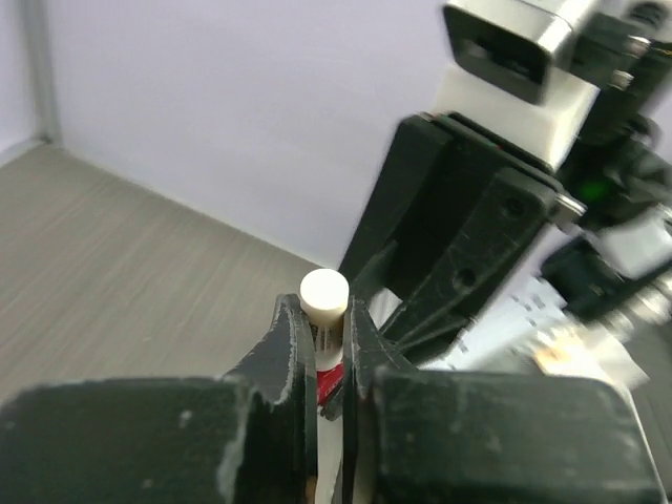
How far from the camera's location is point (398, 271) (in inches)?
8.23

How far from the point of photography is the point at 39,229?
0.65m

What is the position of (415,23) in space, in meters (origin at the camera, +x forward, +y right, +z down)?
(0.547, 0.105, -0.309)

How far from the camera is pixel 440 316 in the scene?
176 mm

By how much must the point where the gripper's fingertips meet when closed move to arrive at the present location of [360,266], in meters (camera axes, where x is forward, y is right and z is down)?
(0.027, 0.013, -0.013)

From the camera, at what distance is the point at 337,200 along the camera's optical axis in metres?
0.75

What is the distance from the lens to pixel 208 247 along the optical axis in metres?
0.74

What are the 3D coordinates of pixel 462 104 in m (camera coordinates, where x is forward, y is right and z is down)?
(0.169, 0.052, -0.062)

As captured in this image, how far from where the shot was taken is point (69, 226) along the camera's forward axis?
0.67 m

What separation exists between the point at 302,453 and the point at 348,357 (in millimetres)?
33

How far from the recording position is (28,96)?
2.426 ft

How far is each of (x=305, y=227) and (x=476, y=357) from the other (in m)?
0.42

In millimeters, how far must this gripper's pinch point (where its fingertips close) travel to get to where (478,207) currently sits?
66

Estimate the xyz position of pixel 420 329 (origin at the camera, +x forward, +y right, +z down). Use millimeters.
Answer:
(165, 33, 30)

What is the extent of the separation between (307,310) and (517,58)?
0.343ft

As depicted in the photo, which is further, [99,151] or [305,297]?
[99,151]

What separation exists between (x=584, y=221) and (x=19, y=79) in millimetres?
885

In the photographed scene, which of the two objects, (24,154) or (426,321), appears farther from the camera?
(24,154)

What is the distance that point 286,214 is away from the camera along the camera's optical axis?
31.45 inches

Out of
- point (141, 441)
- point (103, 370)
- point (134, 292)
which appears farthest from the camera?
point (134, 292)

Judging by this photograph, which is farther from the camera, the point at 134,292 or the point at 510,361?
the point at 510,361

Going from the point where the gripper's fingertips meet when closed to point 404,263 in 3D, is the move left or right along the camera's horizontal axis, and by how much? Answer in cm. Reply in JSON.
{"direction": "right", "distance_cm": 3.7}

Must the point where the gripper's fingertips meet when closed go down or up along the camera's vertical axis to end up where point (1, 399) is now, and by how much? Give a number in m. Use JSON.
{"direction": "down", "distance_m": 0.152}

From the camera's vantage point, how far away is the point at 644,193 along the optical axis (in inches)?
9.41

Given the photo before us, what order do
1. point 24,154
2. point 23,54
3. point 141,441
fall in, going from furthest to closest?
1. point 24,154
2. point 23,54
3. point 141,441

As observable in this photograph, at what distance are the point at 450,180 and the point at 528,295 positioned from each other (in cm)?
37.4

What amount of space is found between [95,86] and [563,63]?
0.81m
